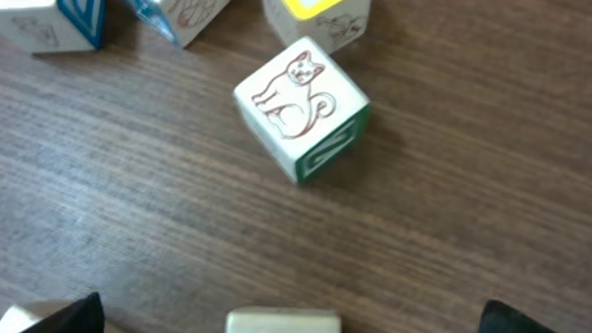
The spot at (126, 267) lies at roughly 146 mm from the camera.
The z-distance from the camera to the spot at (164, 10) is 147 mm.
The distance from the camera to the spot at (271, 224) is 148 mm.
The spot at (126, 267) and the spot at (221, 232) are 36 mm apart.
